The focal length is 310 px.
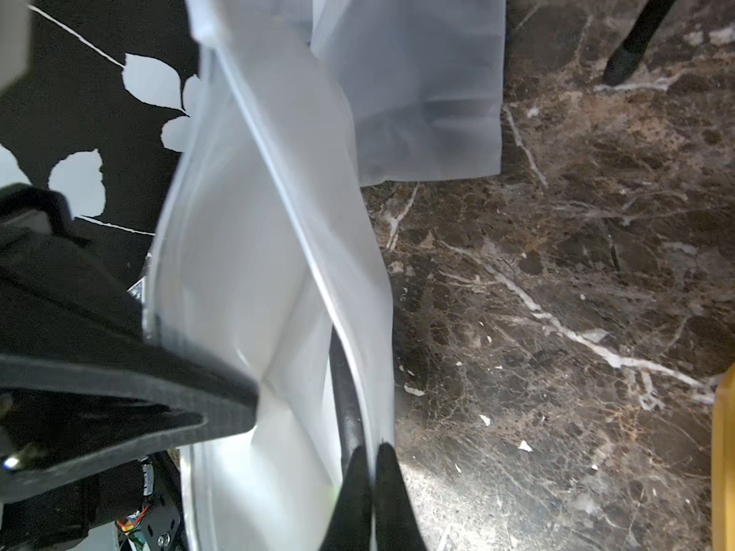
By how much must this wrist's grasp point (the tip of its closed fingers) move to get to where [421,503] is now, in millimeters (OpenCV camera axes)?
(41, 111, 140)

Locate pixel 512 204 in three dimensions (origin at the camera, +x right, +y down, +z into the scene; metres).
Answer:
(0.114, -0.052, 0.246)

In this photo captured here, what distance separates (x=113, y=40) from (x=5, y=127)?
0.629ft

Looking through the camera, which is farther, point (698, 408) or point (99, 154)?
point (99, 154)

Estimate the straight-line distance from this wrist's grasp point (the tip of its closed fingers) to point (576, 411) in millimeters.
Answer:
172

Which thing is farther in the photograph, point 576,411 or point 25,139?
point 25,139

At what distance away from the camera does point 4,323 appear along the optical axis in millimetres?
76

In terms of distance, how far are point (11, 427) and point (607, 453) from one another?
27.0 cm

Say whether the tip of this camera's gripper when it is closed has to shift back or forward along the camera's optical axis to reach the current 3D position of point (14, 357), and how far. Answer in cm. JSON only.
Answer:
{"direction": "back", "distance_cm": 2.2}

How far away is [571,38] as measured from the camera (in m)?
0.248

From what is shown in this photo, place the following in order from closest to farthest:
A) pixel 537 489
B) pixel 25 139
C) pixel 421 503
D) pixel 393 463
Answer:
pixel 393 463 → pixel 537 489 → pixel 421 503 → pixel 25 139

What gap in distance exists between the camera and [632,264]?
199 millimetres

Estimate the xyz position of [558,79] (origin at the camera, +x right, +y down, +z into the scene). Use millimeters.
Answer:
(150, -144, 247)

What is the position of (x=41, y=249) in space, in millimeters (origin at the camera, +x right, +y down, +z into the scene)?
(-98, -7, 93)

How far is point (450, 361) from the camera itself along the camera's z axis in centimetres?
24.5

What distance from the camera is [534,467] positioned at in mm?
202

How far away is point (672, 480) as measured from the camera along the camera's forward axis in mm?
169

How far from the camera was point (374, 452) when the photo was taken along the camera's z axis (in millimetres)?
85

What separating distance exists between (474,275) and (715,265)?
136mm

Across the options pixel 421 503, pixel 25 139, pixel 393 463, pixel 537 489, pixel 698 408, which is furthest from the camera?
pixel 25 139

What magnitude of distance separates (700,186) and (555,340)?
0.121 meters

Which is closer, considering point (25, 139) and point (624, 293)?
point (624, 293)

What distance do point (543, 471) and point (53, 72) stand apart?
0.735m

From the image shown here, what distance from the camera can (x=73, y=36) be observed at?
45.7 centimetres

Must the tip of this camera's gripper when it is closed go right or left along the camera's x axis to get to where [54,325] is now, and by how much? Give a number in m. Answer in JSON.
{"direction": "left", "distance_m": 0.083}

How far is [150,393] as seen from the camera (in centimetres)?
8.7

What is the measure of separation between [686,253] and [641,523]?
149 millimetres
